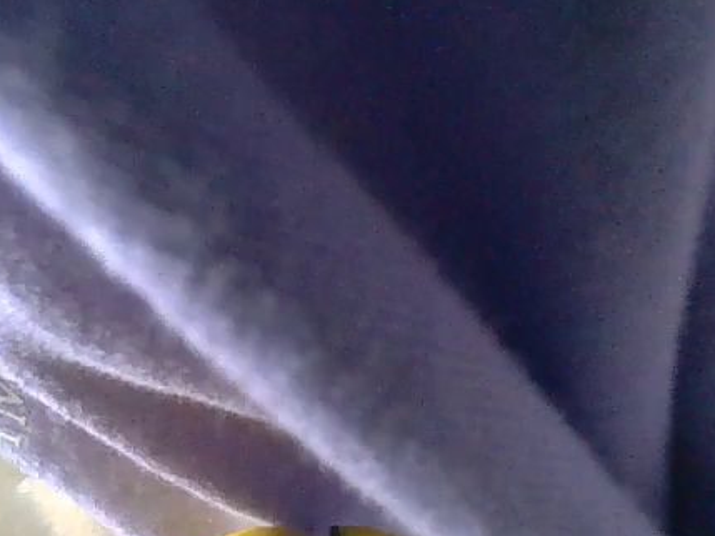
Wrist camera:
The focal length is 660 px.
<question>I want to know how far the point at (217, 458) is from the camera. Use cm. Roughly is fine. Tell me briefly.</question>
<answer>In camera coordinates, the point at (217, 458) has a depth of 10 cm.</answer>
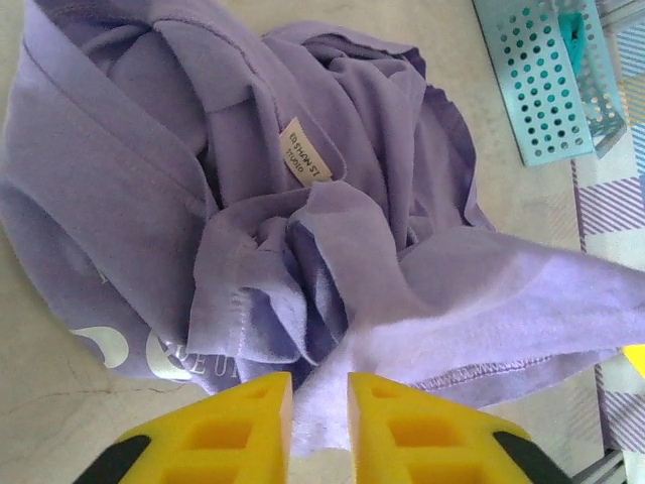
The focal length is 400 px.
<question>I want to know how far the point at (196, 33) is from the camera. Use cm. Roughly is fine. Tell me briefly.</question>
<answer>In camera coordinates, the point at (196, 33) has a depth of 16 cm.</answer>
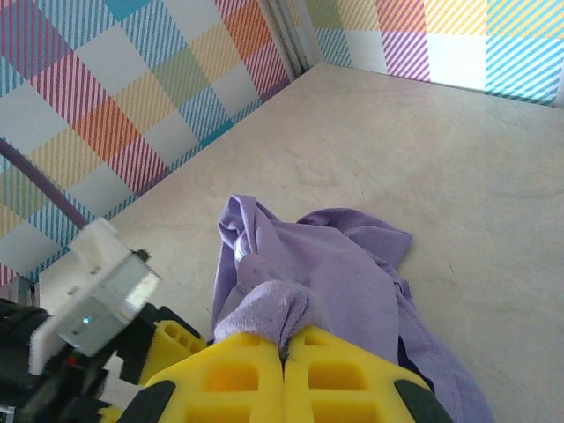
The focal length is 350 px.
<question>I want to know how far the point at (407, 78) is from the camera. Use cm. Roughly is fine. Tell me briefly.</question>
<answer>In camera coordinates, the point at (407, 78) has a depth of 57 cm.</answer>
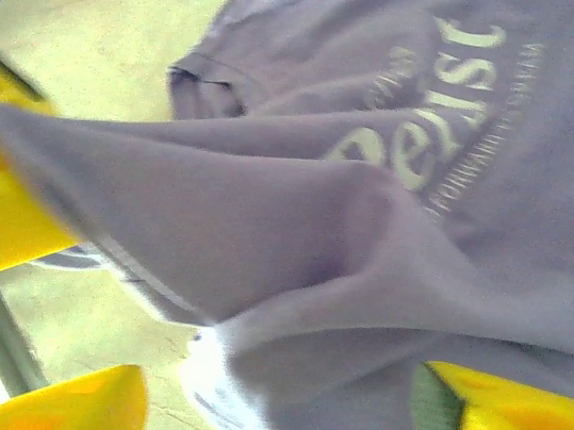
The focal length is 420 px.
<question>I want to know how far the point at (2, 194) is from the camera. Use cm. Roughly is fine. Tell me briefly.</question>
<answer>In camera coordinates, the point at (2, 194) has a depth of 9 cm.</answer>
